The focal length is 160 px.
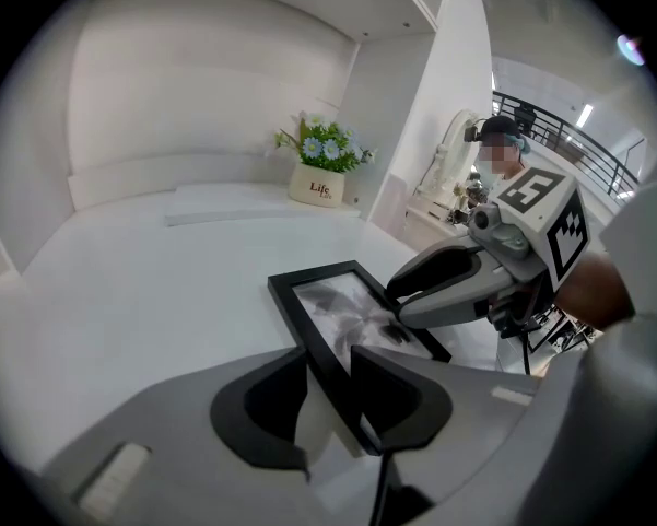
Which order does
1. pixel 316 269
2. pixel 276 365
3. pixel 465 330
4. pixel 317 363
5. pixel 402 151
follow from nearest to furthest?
1. pixel 276 365
2. pixel 317 363
3. pixel 316 269
4. pixel 465 330
5. pixel 402 151

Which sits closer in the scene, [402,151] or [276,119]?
[276,119]

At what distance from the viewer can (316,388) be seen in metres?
0.10

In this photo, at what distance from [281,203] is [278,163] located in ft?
0.62

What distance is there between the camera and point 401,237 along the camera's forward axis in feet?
3.24

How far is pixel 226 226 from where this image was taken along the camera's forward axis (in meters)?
0.22

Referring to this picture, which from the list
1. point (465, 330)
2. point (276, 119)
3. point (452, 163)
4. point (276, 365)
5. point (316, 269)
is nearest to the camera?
point (276, 365)

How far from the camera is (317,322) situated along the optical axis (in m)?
0.13

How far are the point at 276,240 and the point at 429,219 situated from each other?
3.046ft

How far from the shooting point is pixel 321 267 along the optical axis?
16.1cm

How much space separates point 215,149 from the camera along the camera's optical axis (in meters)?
0.30

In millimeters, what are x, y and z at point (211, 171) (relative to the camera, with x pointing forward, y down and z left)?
(321, -223, 281)

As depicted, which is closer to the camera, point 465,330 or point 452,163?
point 465,330

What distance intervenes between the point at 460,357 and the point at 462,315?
9.0cm

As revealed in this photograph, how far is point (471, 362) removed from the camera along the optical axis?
139 mm

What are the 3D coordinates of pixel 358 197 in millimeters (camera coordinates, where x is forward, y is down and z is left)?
(419, -176, -78)

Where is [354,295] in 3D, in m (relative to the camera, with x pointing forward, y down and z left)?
(0.153, 0.031, -0.025)

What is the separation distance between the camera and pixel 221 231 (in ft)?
0.69

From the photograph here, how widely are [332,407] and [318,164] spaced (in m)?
0.36

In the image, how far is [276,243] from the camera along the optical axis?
222 millimetres

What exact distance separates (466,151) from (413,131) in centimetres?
92.3

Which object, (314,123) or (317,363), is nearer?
(317,363)

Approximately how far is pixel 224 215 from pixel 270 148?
0.22 metres
